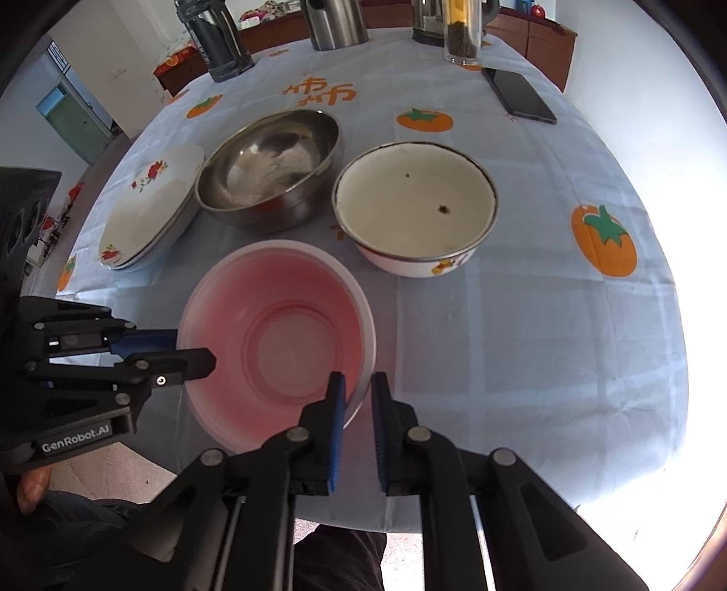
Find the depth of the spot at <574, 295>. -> 164 millimetres
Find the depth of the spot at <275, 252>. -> 150 millimetres
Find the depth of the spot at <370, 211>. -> 205 millimetres
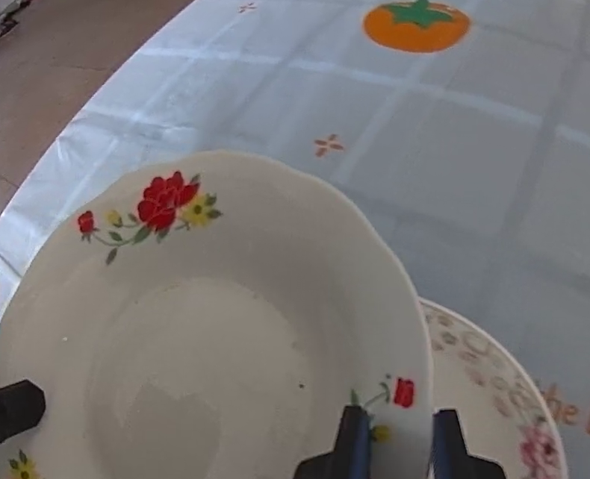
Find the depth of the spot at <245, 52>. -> 384 millimetres
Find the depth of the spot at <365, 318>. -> 135 millimetres
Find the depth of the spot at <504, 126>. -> 268 millimetres
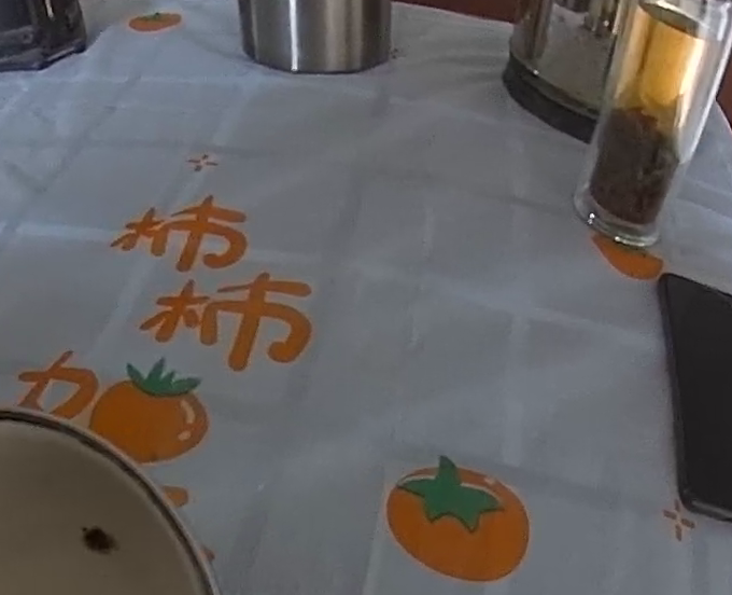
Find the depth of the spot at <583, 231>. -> 423 millimetres
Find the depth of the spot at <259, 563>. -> 246 millimetres
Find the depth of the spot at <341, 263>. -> 372 millimetres
